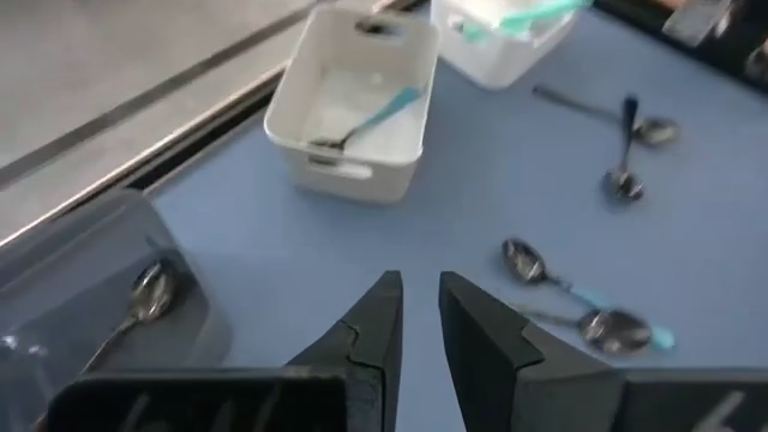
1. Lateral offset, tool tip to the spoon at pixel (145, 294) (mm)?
Left 212 millimeters.
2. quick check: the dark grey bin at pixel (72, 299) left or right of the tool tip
Left.
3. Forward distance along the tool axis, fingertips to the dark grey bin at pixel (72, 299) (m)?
Approximately 0.19 meters.
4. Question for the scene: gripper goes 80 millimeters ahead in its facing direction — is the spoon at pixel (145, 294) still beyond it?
Yes.
